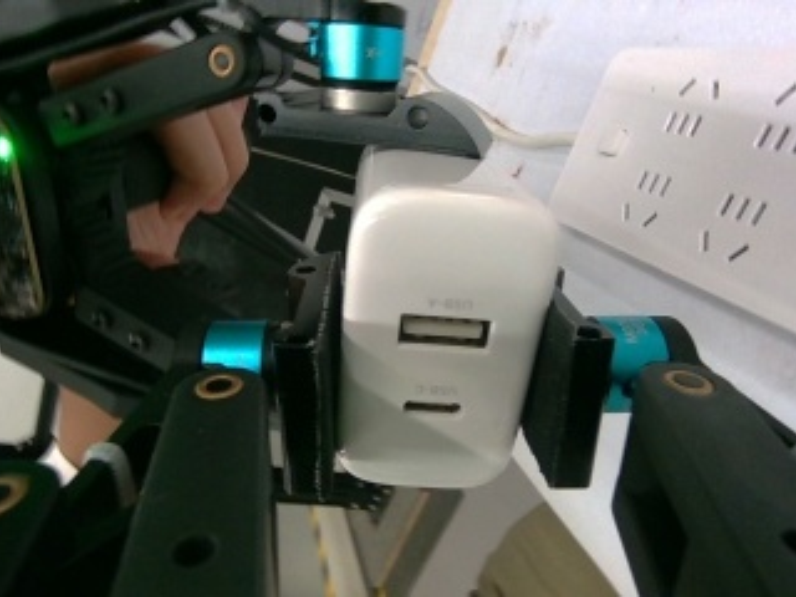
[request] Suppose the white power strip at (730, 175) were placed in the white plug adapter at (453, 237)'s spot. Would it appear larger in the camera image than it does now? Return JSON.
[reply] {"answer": "yes"}
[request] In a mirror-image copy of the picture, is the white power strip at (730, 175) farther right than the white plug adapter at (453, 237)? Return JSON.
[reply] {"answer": "no"}
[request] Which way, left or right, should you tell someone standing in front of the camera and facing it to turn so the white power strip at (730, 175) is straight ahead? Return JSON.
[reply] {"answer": "left"}
